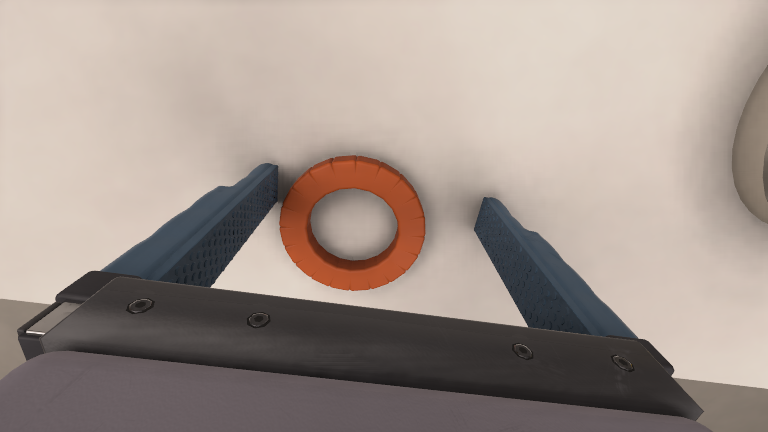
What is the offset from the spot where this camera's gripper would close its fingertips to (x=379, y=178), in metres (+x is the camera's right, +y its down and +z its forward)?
(0.000, -0.010, -0.021)

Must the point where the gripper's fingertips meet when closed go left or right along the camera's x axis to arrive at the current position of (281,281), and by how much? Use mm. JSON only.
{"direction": "left", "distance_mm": 71}

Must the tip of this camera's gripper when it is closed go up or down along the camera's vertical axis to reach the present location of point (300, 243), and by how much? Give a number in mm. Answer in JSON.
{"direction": "down", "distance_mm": 28}

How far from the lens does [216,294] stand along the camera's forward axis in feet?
0.244

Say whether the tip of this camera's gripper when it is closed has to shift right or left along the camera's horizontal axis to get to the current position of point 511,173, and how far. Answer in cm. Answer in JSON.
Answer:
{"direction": "right", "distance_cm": 8.1}

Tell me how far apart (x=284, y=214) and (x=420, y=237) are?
8.4 cm

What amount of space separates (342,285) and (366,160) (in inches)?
3.38

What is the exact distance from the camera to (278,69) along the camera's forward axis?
176 millimetres

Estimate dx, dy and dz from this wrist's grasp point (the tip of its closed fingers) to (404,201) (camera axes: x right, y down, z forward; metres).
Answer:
(0.014, 0.002, -0.015)

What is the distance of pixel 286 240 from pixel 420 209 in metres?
0.085

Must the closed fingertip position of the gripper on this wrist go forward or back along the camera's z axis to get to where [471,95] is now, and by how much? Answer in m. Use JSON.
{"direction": "back", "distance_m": 0.026}

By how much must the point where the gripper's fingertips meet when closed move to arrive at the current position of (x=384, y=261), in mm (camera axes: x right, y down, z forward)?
(3, 40, 3)

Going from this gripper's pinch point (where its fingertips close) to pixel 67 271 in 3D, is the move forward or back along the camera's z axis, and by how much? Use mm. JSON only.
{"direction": "forward", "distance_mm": 22}

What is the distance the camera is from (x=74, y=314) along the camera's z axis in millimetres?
63

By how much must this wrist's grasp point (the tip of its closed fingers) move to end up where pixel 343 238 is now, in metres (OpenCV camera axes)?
(-0.025, 0.026, 0.012)

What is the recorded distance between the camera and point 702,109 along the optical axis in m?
0.186

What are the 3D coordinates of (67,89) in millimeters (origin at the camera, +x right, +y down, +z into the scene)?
(-174, -70, 180)

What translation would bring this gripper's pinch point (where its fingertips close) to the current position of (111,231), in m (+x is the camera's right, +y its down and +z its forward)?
(-0.178, 0.021, 0.009)

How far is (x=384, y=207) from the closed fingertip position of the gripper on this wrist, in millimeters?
7

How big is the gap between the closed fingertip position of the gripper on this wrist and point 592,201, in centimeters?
13.5
